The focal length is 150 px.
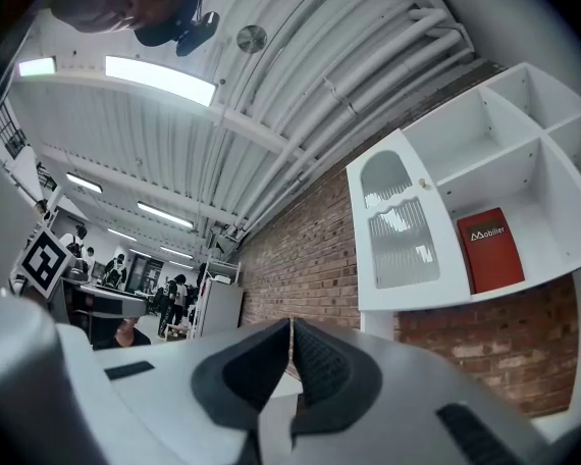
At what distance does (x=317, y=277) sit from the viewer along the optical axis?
1.09 metres

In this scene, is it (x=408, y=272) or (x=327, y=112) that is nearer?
(x=408, y=272)

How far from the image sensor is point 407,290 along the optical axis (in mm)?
322

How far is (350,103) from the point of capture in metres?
0.94

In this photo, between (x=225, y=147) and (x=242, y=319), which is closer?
(x=225, y=147)

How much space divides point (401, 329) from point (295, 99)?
1.90 meters

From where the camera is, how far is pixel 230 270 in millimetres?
2812

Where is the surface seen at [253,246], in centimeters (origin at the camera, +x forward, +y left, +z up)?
(279.1, 68.8, -25.1)

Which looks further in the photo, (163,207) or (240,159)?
(163,207)

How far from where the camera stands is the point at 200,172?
218.0 centimetres

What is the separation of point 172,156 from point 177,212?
1767 millimetres

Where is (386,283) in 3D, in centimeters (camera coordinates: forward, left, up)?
(37.7, -27.1, -14.2)

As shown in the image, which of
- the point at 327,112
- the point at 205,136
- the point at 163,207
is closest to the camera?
the point at 327,112

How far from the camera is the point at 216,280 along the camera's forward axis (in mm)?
2066

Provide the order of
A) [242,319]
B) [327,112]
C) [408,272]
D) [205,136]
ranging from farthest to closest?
[242,319], [205,136], [327,112], [408,272]

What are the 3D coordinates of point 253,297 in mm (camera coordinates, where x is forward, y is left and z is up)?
(2017, 525, -904)

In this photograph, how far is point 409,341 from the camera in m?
0.46

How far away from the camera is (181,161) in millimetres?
1979

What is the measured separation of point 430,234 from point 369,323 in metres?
0.32

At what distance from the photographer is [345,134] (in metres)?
1.20

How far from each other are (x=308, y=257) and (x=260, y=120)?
4.934ft

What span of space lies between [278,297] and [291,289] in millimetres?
226

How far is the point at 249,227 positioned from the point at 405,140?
248.1 cm
